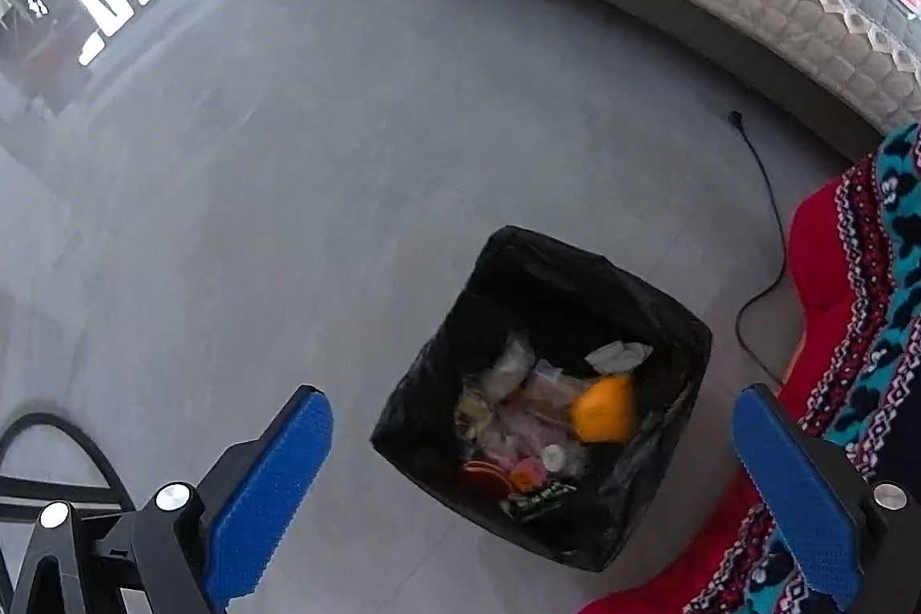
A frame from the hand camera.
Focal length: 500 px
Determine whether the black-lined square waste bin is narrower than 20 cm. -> Nope.
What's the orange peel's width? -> Roughly 9.3 cm.
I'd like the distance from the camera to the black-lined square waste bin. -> Roughly 58.2 cm.
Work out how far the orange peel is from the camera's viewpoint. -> Roughly 69.0 cm.
